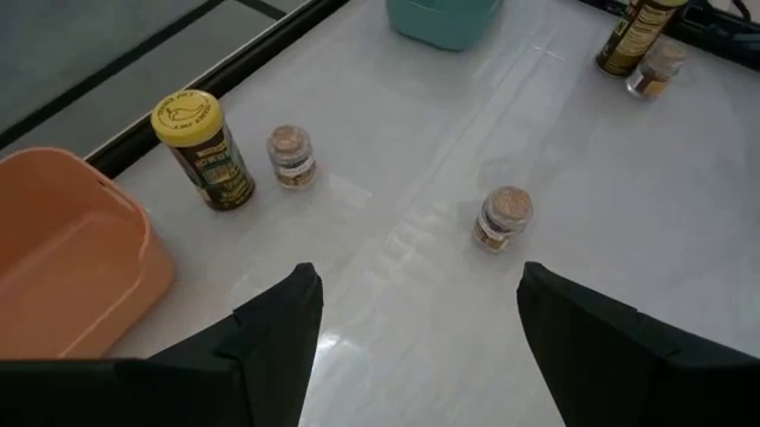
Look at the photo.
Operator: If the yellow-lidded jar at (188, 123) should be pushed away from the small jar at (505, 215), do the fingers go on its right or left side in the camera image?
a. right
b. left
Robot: a
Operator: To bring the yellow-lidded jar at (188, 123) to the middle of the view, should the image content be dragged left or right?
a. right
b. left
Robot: a
